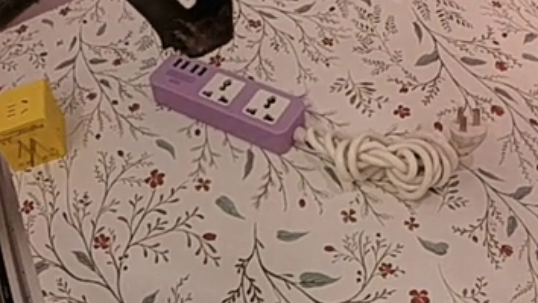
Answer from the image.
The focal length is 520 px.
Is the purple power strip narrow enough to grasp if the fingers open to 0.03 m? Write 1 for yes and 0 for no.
0
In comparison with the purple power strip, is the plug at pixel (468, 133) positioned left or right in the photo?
Right
